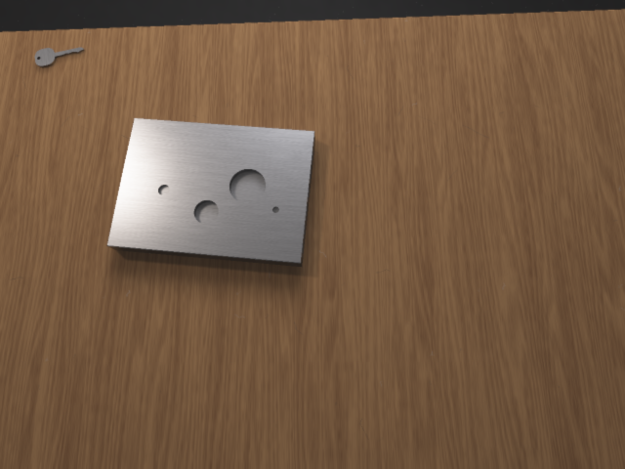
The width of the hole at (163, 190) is 12 millimetres.
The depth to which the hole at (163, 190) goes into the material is 3 millimetres.
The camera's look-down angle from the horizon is 75 degrees.
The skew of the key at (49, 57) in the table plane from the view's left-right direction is 13 degrees.
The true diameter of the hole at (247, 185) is 37 millimetres.
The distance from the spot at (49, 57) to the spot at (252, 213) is 314 millimetres.
